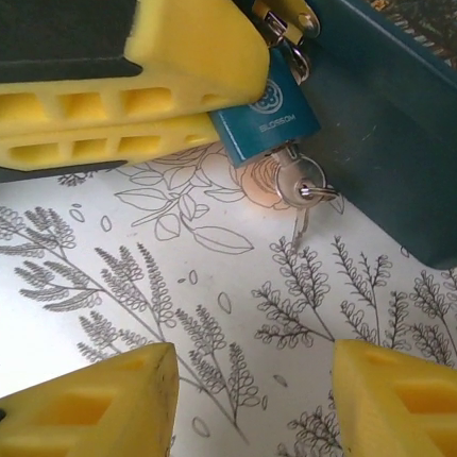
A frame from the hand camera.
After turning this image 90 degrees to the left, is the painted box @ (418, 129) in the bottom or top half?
Top
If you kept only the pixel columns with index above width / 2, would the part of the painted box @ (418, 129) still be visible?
Yes
